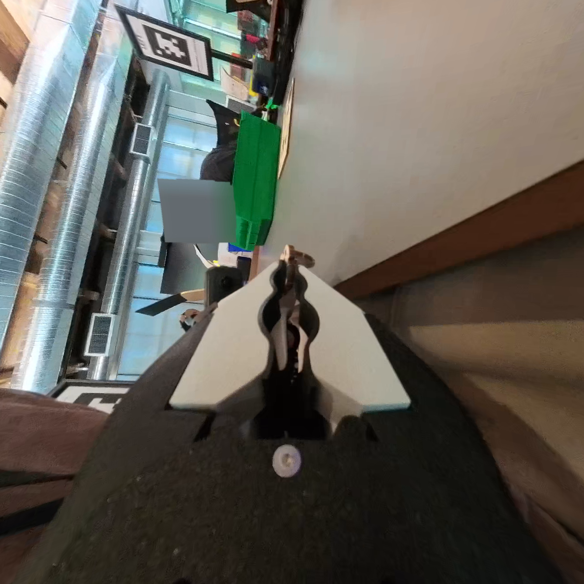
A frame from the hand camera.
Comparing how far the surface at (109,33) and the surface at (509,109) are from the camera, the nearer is the surface at (509,109).
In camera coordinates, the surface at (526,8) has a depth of 6.5 centimeters.
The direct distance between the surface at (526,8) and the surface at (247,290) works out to 11.9 centimeters.
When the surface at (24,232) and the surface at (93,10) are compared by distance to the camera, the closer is the surface at (24,232).
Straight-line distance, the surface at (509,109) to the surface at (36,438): 37.8 centimeters.
